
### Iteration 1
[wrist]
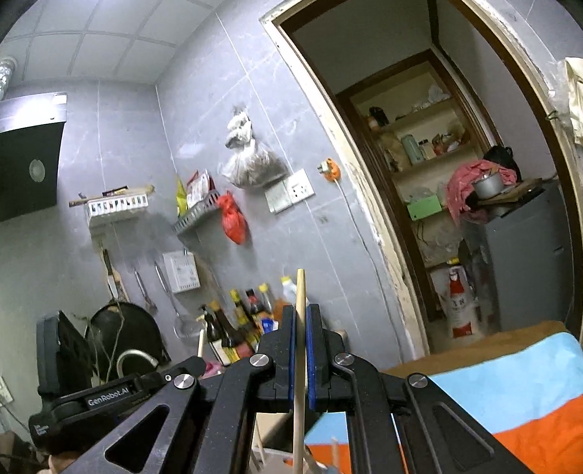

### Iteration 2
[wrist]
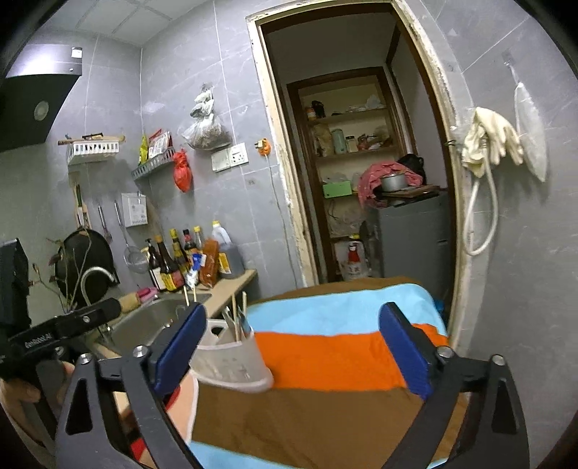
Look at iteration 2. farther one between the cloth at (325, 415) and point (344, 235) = point (344, 235)
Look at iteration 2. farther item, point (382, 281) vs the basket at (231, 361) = point (382, 281)
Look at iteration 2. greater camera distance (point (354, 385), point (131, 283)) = point (131, 283)
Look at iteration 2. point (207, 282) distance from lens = 881 millimeters
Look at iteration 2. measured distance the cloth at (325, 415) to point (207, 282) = 743 millimeters
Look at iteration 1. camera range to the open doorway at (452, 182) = 1396 millimeters
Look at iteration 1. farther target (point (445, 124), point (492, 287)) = point (445, 124)
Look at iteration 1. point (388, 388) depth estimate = 62 millimeters
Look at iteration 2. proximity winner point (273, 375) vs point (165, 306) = point (273, 375)
